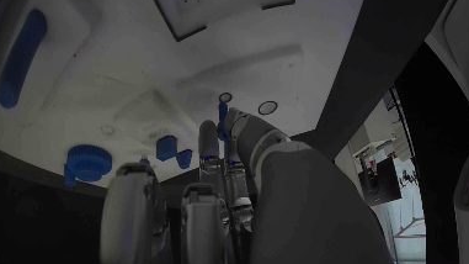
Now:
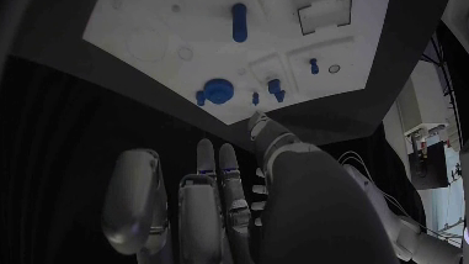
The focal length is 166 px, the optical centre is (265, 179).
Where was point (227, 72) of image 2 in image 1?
[86, 134]
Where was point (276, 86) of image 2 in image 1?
[170, 147]
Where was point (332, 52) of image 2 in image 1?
[262, 78]
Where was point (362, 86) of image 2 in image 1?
[312, 127]
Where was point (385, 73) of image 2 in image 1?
[346, 105]
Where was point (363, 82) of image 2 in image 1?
[314, 120]
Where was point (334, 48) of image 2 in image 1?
[263, 69]
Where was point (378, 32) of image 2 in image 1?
[346, 38]
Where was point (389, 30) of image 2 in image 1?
[364, 34]
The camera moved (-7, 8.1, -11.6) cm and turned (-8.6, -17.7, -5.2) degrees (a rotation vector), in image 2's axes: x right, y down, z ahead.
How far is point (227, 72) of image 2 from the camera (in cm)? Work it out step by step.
Same point in image 1: (86, 134)
Lens distortion: too large to triangulate
Depth ≈ 26.5 cm
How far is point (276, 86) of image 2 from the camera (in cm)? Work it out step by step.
Same point in image 1: (170, 147)
Lens distortion: too large to triangulate
Depth ≈ 29.2 cm
